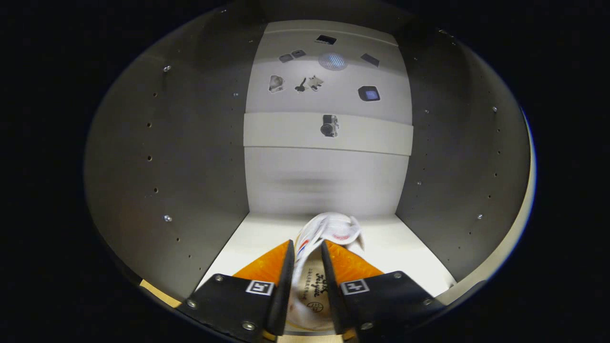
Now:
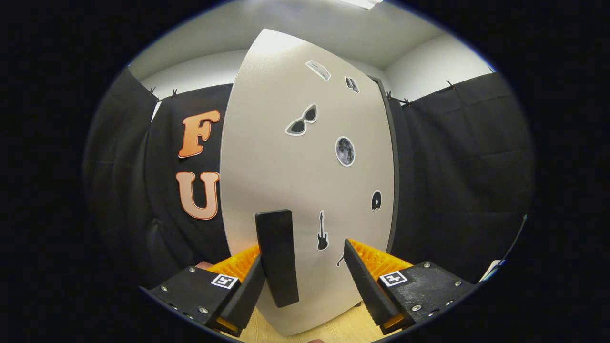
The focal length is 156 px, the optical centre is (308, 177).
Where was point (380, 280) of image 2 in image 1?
on the gripper
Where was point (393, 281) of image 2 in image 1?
on the gripper
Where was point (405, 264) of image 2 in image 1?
on the gripper
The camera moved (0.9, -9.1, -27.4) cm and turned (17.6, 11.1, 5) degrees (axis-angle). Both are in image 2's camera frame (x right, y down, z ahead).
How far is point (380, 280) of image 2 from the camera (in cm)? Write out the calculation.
Match in image 1: it moves with the camera, so can't triangulate
Estimated depth ≈ 7.0 cm
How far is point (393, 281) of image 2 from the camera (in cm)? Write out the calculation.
Match in image 1: it moves with the camera, so can't triangulate
Estimated depth ≈ 6.3 cm
